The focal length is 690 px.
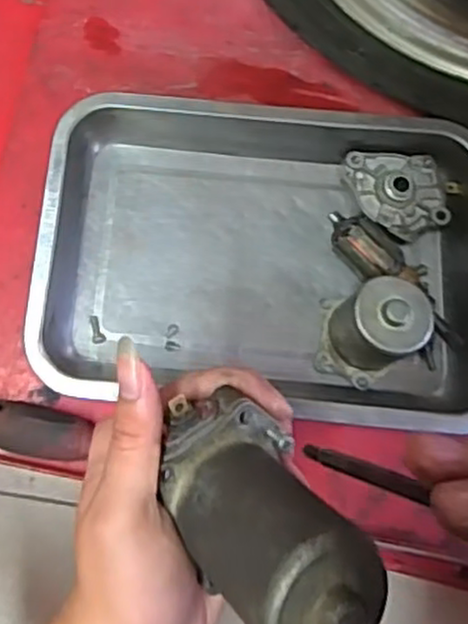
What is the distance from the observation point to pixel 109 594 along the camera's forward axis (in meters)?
0.283

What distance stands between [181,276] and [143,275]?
0.027 metres

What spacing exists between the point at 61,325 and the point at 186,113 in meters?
0.178

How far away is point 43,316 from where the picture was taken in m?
0.451

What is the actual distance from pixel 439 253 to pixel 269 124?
0.154 m

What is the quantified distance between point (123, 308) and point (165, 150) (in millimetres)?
125

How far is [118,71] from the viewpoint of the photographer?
0.523 m

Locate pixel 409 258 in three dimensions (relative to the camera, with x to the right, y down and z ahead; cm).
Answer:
(12.7, -4.2, 53.3)

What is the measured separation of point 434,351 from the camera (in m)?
0.519

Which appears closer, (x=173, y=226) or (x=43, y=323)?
(x=43, y=323)

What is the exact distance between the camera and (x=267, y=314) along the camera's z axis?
20.06 inches

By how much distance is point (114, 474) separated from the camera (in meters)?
0.283

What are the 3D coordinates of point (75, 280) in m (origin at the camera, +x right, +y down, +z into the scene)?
(-0.114, -0.023, 0.492)

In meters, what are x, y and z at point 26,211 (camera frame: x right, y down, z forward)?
(-0.155, -0.074, 0.499)

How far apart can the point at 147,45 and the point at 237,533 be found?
399mm

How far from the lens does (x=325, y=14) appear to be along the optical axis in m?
0.462

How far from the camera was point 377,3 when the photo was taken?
0.454m

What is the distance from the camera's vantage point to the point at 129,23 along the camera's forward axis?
1.757 feet

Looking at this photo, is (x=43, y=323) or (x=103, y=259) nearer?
(x=43, y=323)

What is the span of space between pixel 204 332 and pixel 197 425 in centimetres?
20.5
